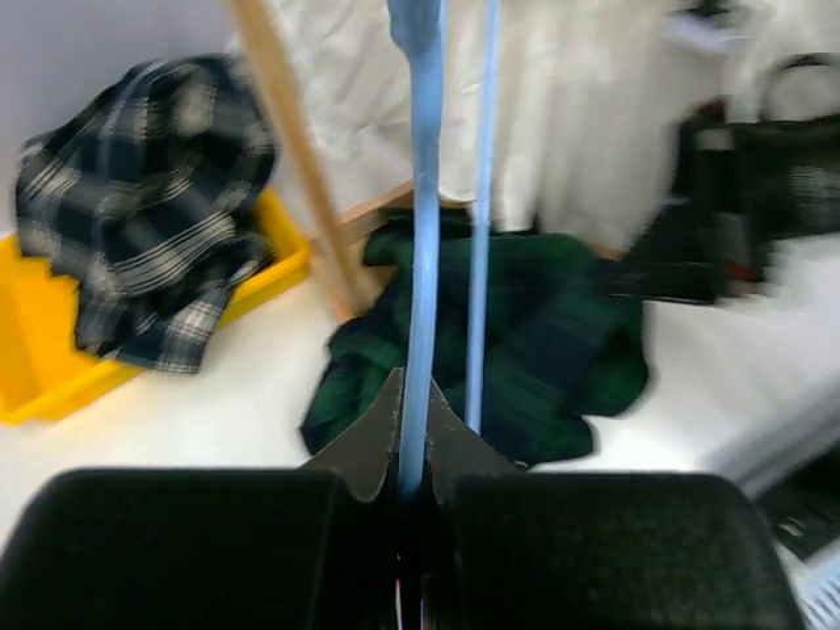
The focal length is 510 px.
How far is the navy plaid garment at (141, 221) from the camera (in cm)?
53.2
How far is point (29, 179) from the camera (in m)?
0.537
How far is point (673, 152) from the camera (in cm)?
25.6
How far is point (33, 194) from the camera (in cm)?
53.4
